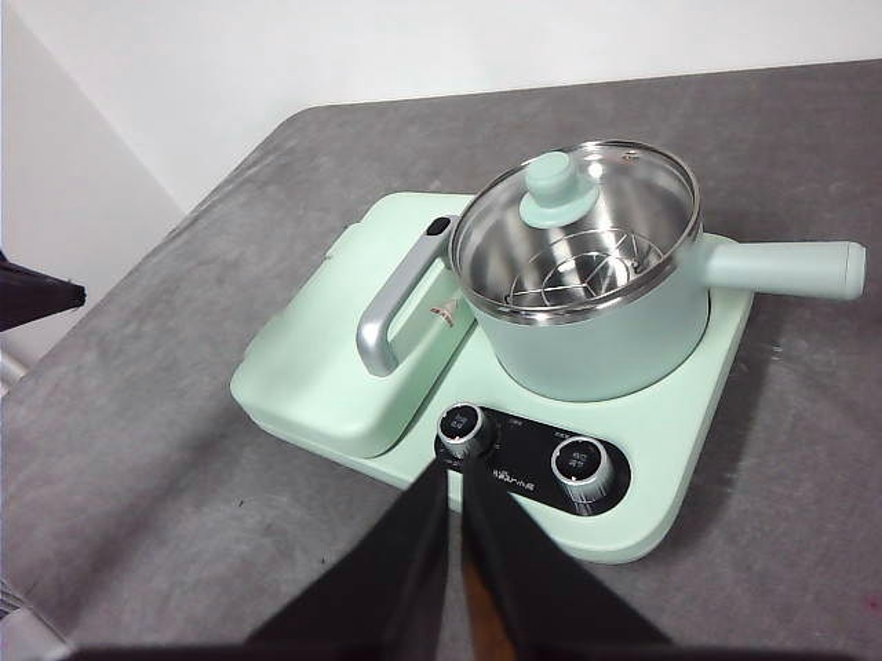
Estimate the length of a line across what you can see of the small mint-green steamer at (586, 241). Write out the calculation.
True span ~ 15.5 cm
Edges: (548, 152), (647, 384)
Apparent span = sqrt((647 - 548)**2 + (384 - 152)**2) = 252 px
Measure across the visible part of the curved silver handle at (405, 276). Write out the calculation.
True span ~ 11.9 cm
Edges: (367, 368), (427, 227)
Apparent span = sqrt((427 - 367)**2 + (368 - 227)**2) = 153 px
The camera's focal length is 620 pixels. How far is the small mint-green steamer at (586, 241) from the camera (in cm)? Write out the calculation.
Depth = focal length * true span / apparent span = 620 * 15.5 / 252 = 38.1 cm
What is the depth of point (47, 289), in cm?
34.5
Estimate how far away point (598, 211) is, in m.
0.415
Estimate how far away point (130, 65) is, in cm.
128.1
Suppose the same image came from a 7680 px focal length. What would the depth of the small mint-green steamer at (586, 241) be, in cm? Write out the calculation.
Depth = focal length * true span / apparent span = 7680 * 15.5 / 252 = 472.4 cm
